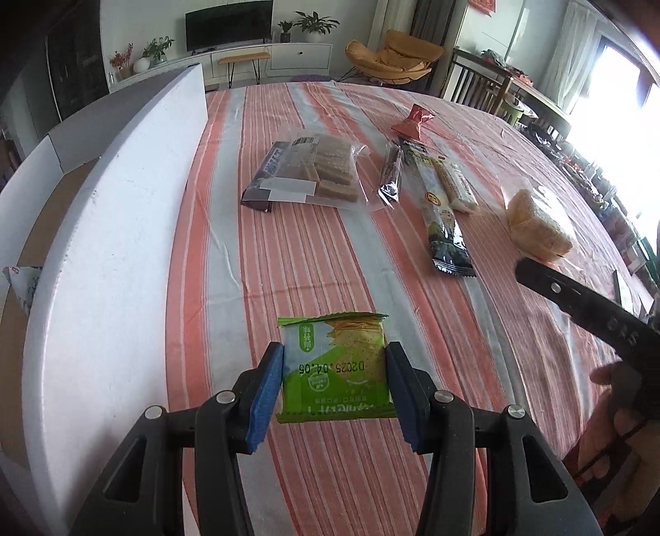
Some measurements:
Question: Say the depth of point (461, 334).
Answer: approximately 6.5 inches

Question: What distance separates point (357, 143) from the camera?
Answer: approximately 10.5 inches

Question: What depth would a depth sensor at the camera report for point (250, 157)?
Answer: approximately 9.5 inches

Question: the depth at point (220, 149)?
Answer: approximately 9.7 inches

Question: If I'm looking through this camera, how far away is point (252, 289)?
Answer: approximately 6.4 inches

